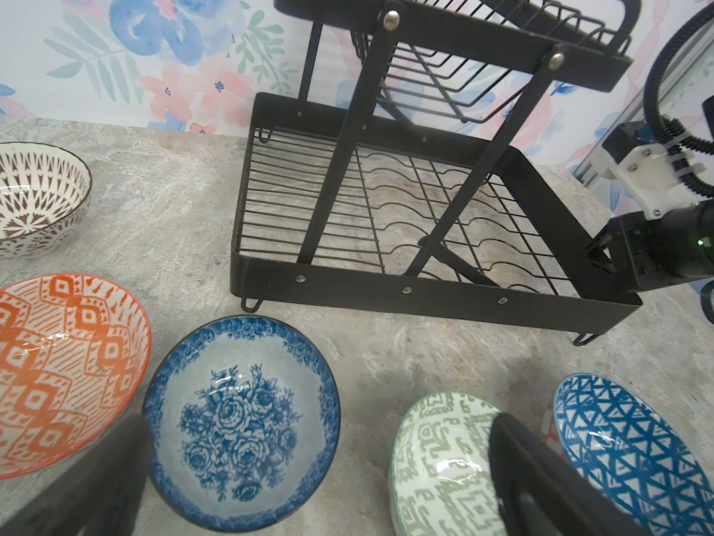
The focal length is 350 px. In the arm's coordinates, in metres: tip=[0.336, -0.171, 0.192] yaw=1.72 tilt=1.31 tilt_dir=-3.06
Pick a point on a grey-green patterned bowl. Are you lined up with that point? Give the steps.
Grey-green patterned bowl: pixel (439, 463)
Spot straight below the gripper: below the picture
Error right in the picture ≈ 0.133 m
Error up in the picture ≈ 0.050 m
Picture right, in the arm's axes = (cos(yaw), sin(yaw)) = (cos(1.72), sin(1.72)) = (-0.149, 0.989)
Picture up, in the arm's axes = (-sin(yaw), cos(yaw)) = (-0.989, -0.149)
Move = error right * picture right + error up * picture up = 0.133 * (-0.149, 0.989) + 0.050 * (-0.989, -0.149) = (-0.069, 0.124) m
New position = tip + move = (0.336, -0.171) + (-0.069, 0.124) = (0.267, -0.047) m
Distance to move = sqrt((-0.069)^2 + 0.124^2) = 0.142 m
Lined up (within 0.02 m)? 0.142 >= 0.02, so no
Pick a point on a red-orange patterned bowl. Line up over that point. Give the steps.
Red-orange patterned bowl: pixel (23, 376)
Spot straight below the gripper: below the picture
Error right in the picture ≈ -0.166 m
Error up in the picture ≈ 0.083 m
Picture right, in the arm's axes = (cos(yaw), sin(yaw)) = (cos(1.72), sin(1.72)) = (-0.149, 0.989)
Picture up, in the arm's axes = (-sin(yaw), cos(yaw)) = (-0.989, -0.149)
Move = error right * picture right + error up * picture up = -0.166 * (-0.149, 0.989) + 0.083 * (-0.989, -0.149) = (-0.057, -0.177) m
New position = tip + move = (0.336, -0.171) + (-0.057, -0.177) = (0.279, -0.348) m
Distance to move = sqrt((-0.057)^2 + (-0.177)^2) = 0.186 m
Lined up before the move (within 0.02 m)? 0.186 >= 0.02, so no
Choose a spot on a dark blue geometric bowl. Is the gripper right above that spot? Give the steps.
Dark blue geometric bowl: pixel (628, 452)
Spot straight below the gripper: below the picture
Error right in the picture ≈ 0.305 m
Error up in the picture ≈ 0.064 m
Picture right, in the arm's axes = (cos(yaw), sin(yaw)) = (cos(1.72), sin(1.72)) = (-0.149, 0.989)
Picture up, in the arm's axes = (-sin(yaw), cos(yaw)) = (-0.989, -0.149)
Move = error right * picture right + error up * picture up = 0.305 * (-0.149, 0.989) + 0.064 * (-0.989, -0.149) = (-0.109, 0.292) m
New position = tip + move = (0.336, -0.171) + (-0.109, 0.292) = (0.227, 0.121) m
Distance to move = sqrt((-0.109)^2 + 0.292^2) = 0.312 m
Lined up (within 0.02 m)? 0.312 >= 0.02, so no
